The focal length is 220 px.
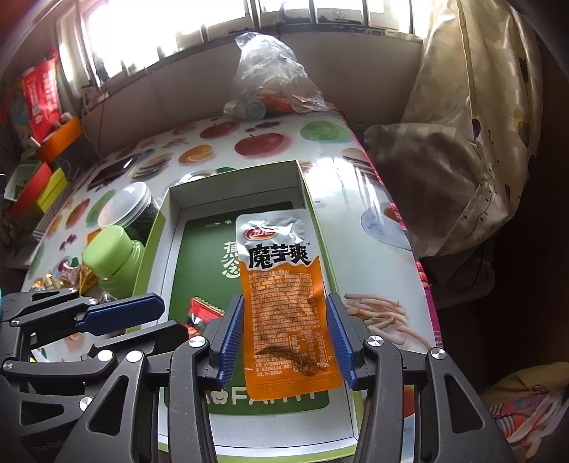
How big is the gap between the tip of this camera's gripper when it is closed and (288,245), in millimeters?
35

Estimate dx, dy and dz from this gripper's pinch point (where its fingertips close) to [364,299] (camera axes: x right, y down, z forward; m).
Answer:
(0.057, 0.005, 0.017)

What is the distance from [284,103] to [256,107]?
6.1 cm

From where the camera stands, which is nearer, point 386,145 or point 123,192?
point 123,192

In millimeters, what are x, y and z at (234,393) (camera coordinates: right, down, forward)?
(-32, 100, 118)

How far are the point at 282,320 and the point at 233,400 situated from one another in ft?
0.232

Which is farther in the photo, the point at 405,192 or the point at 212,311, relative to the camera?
the point at 405,192

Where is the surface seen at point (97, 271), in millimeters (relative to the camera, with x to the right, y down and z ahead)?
(-152, 23, 129)

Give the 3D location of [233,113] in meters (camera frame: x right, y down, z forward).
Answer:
(-0.111, -0.287, 0.416)

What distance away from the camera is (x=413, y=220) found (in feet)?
1.457

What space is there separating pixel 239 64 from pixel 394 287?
0.462m

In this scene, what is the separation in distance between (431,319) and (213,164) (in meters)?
0.333

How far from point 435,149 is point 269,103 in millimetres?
373

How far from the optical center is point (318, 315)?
4.52 inches

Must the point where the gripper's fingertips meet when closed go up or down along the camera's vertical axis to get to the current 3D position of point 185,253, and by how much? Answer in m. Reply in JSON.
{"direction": "up", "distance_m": 0.026}

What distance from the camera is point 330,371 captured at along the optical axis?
98mm

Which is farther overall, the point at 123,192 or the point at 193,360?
the point at 123,192

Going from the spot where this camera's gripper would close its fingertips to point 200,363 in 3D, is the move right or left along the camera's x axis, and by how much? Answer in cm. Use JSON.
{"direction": "left", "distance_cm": 3.2}

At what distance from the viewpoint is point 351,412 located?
99 mm

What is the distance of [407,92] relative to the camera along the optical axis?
428 mm

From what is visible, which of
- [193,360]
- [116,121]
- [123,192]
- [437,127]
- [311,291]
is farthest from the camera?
[116,121]

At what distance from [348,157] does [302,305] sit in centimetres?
22.6

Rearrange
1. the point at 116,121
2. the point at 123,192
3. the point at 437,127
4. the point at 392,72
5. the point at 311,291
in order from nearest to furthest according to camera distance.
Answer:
the point at 311,291
the point at 123,192
the point at 437,127
the point at 392,72
the point at 116,121

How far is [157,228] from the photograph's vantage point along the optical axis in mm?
186

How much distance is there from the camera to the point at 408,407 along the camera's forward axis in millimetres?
92

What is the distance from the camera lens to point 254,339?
10.8 cm

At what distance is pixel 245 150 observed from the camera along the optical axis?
0.324 meters
